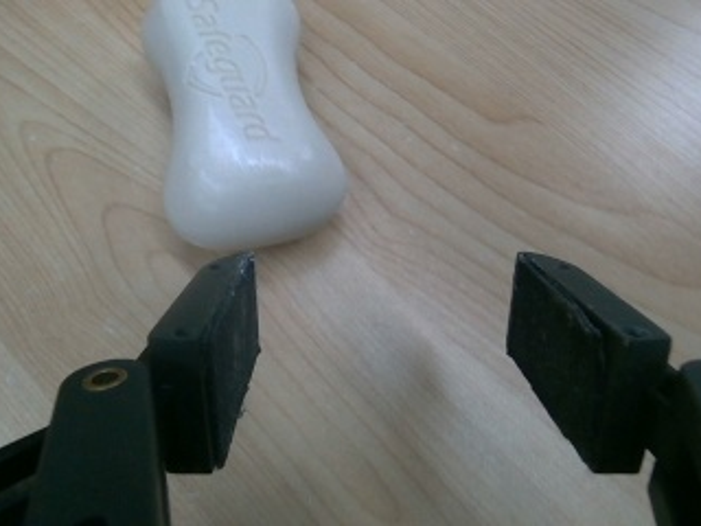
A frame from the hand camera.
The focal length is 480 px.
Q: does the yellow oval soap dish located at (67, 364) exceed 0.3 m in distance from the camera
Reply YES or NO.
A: No yellow oval soap dish in view, so I can't say.
Q: What is the direct line distance between the surface at (180, 222) and the surface at (658, 112)? Roughly is fine.
A: 0.17 m
Q: what depth is the surface at (90, 288) at
Roughly is fine.
A: 0.14 m
Q: Give the pixel coordinates of the soap bar.
A: (239, 130)
